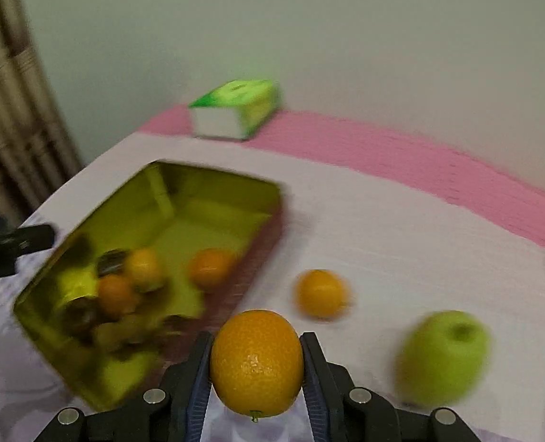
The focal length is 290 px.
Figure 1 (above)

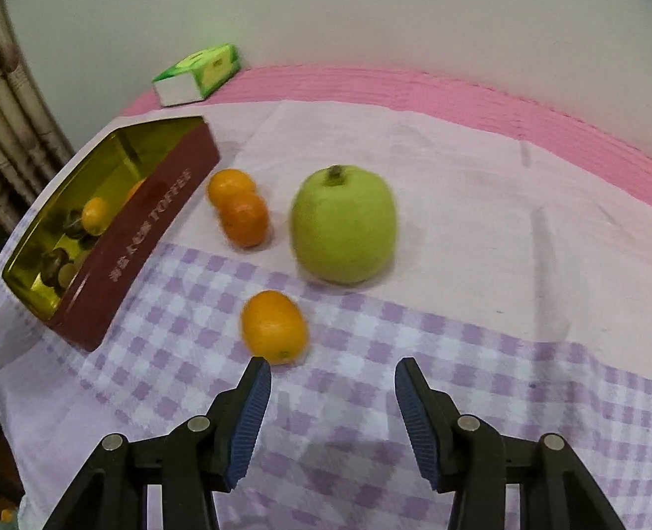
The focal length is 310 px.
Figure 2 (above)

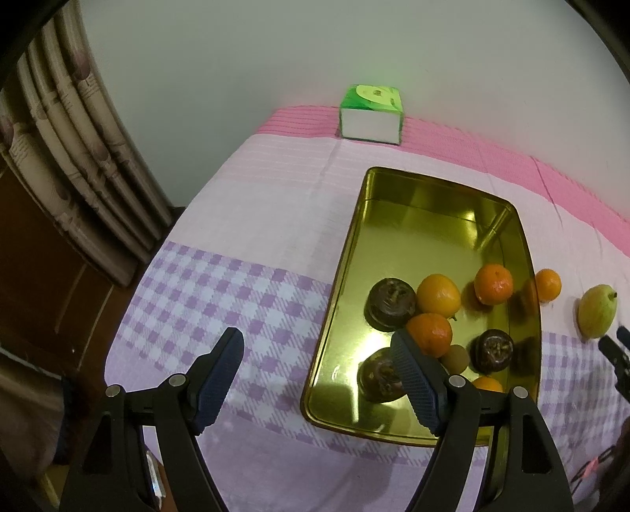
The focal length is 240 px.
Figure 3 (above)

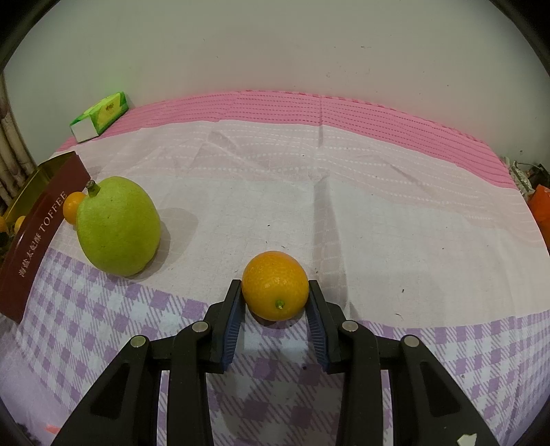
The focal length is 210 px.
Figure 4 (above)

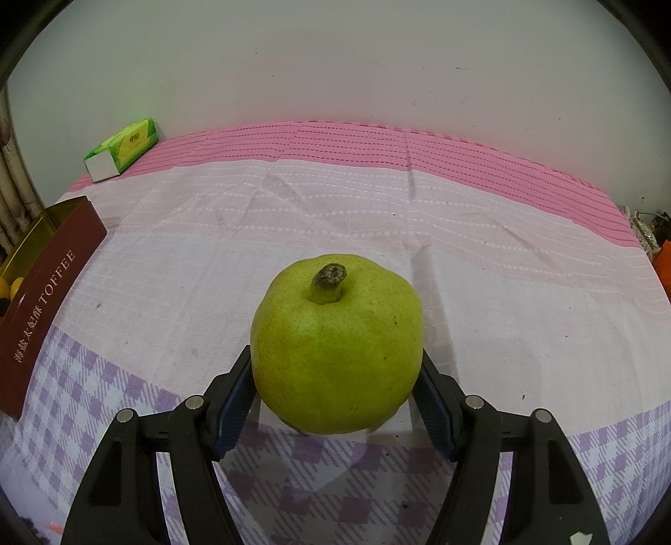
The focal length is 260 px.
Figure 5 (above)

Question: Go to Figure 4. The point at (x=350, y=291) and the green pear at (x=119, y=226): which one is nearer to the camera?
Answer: green pear at (x=119, y=226)

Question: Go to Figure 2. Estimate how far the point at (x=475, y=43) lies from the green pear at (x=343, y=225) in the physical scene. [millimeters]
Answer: 387

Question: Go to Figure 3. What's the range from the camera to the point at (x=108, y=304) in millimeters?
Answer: 808

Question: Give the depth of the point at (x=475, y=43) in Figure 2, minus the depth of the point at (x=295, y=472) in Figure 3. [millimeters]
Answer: 172

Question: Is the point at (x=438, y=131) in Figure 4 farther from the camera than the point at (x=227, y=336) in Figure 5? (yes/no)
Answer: Yes

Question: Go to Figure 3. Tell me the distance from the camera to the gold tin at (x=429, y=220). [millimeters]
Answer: 242

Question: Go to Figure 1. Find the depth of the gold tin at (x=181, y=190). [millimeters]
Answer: 335

